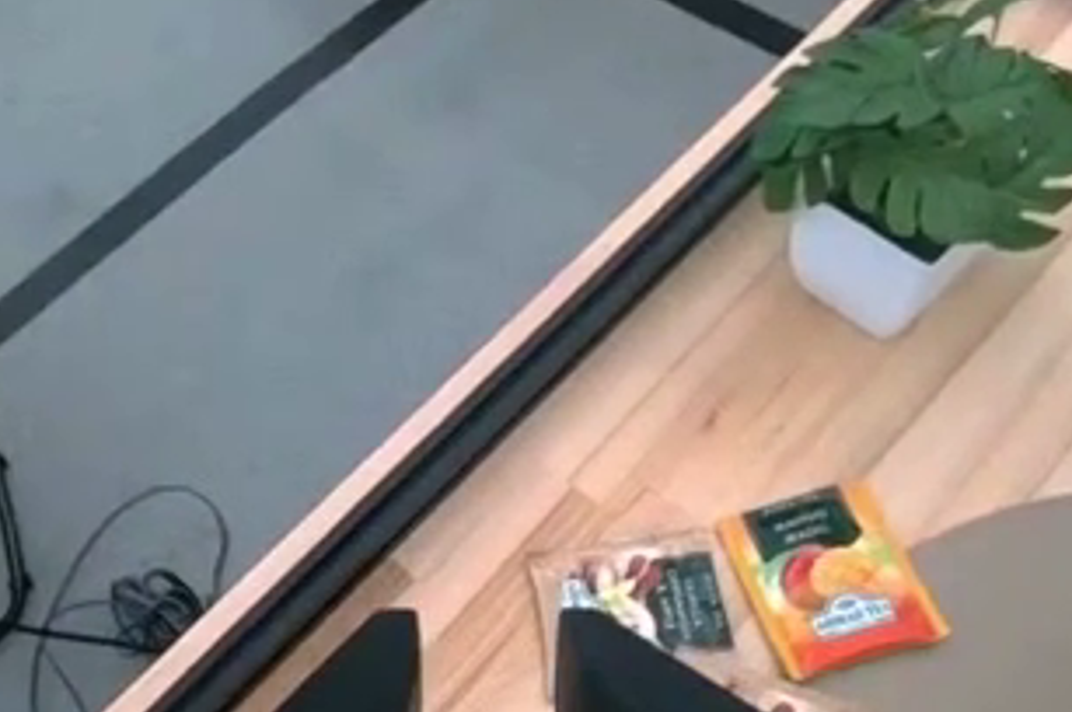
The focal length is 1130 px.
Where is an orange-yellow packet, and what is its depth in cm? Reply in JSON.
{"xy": [836, 588], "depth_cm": 45.4}
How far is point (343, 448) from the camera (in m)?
1.52
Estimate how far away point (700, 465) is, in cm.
49.5
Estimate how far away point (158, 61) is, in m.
1.94
